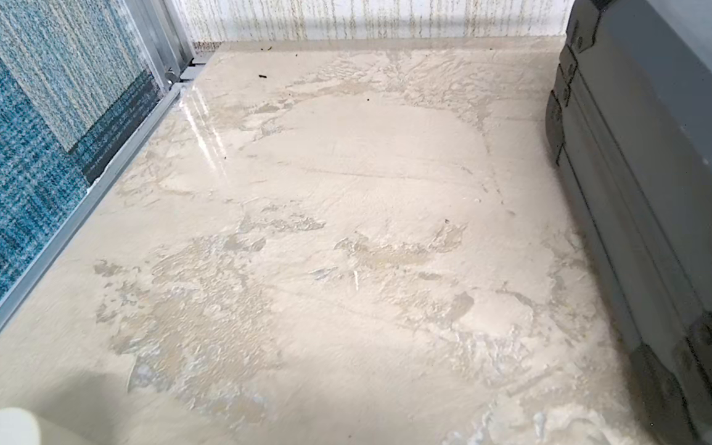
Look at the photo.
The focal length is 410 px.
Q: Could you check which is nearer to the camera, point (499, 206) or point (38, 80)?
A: Point (499, 206)
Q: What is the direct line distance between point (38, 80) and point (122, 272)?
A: 0.175 m
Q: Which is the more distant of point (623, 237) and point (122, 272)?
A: Point (122, 272)
